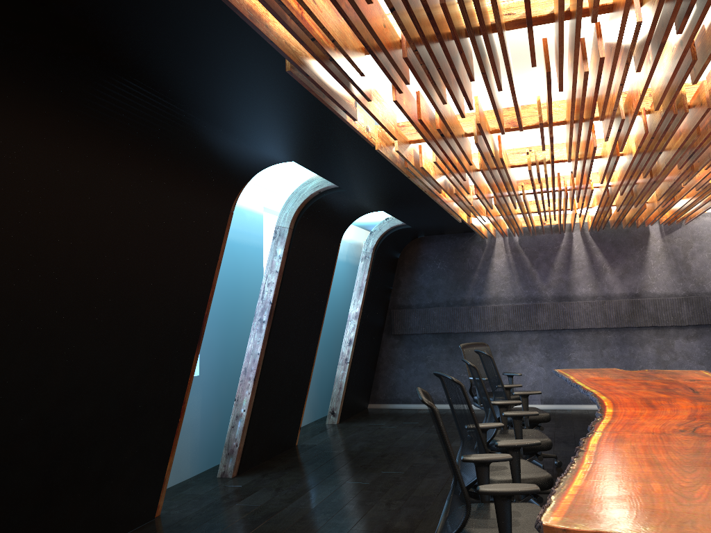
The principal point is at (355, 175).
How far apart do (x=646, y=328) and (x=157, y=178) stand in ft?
28.3

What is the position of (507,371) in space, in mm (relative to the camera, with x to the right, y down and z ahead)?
(2632, 3394, 10516)

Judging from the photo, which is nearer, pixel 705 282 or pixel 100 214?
pixel 100 214

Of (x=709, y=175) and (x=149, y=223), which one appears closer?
(x=149, y=223)

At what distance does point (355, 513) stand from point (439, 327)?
6.01 metres

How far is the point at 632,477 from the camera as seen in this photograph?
2.96 meters

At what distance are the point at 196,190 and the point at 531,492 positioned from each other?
11.1 feet

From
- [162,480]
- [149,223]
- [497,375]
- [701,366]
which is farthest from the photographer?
[701,366]

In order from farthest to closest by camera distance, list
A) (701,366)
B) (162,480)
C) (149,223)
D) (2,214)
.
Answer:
(701,366), (162,480), (149,223), (2,214)

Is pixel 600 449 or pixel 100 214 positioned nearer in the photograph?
pixel 600 449

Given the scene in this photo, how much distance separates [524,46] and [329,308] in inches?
300

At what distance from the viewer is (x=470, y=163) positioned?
536 cm

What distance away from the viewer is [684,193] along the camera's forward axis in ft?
24.1

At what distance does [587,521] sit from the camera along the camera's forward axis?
7.78ft

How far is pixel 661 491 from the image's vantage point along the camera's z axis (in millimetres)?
2715

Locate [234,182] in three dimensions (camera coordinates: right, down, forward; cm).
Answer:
(-109, 7, 549)

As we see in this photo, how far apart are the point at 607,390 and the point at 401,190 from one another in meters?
2.95

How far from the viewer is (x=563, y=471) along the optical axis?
6.24 meters

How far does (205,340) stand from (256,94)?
14.0 ft

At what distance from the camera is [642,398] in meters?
5.50

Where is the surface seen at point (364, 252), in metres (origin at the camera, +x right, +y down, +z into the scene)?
(0.14, 1.27, 10.04)

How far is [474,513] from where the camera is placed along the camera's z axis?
10.7 ft

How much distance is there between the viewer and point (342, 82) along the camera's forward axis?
3417 mm
